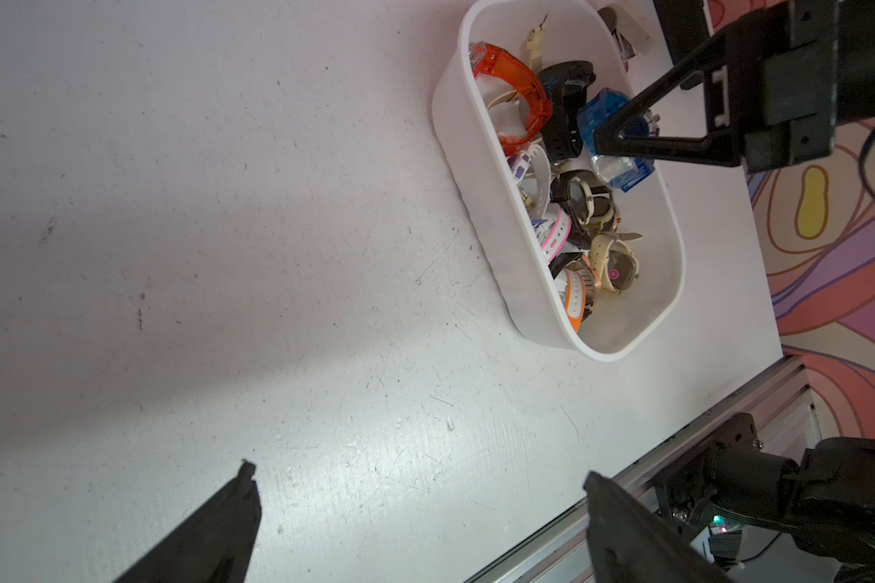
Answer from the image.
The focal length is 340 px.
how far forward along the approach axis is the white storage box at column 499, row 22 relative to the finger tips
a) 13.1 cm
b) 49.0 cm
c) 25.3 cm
c
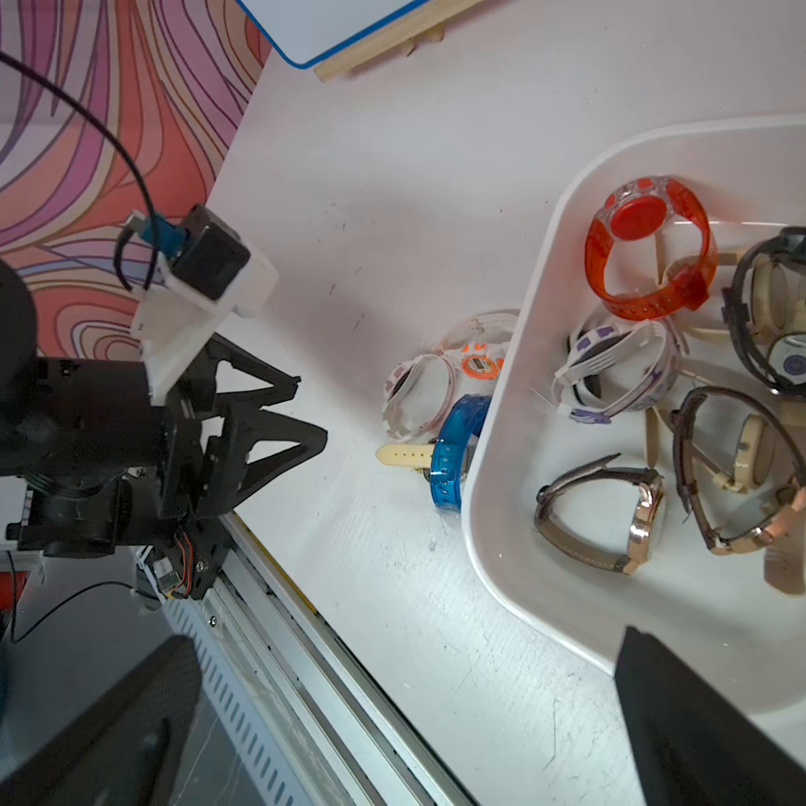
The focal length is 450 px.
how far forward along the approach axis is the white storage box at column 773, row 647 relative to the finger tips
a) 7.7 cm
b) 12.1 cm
a
